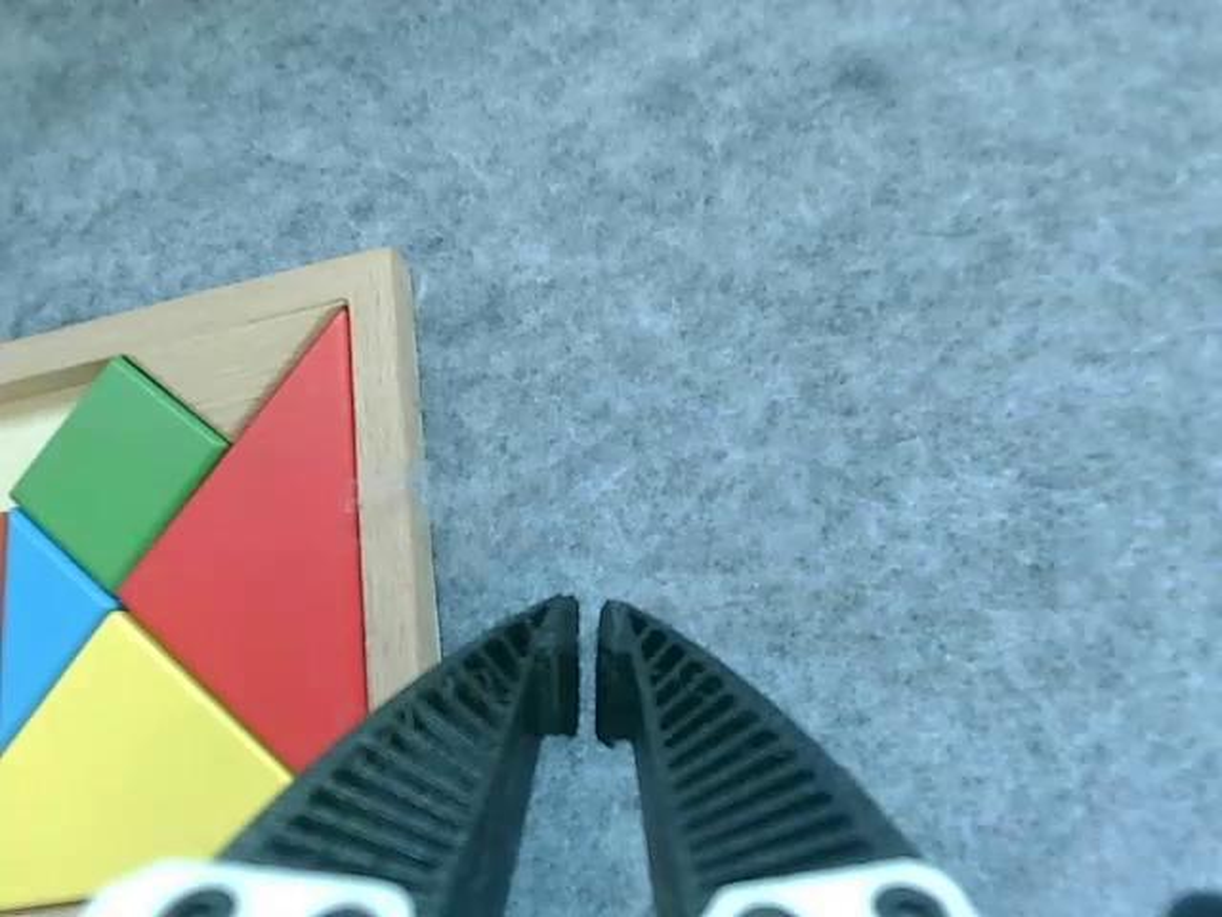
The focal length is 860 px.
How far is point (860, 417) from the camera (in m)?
0.152
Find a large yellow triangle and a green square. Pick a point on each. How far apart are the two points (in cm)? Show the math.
Large yellow triangle: pixel (128, 772), depth: about 15.3 cm
Green square: pixel (104, 488), depth: about 16.8 cm
Offset across the image: about 5.2 cm
Depth offset = 16.8 - 15.3 = 1.5 cm
Straight-line distance = sqrt(offset across the image^2 + depth offset^2) = sqrt(5.2^2 + 1.5^2) = 5.4 cm
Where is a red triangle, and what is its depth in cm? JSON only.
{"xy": [249, 587], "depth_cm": 15.8}
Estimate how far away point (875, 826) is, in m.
0.085
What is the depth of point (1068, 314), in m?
0.149
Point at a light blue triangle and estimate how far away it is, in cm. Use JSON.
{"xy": [58, 606], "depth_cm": 16.4}
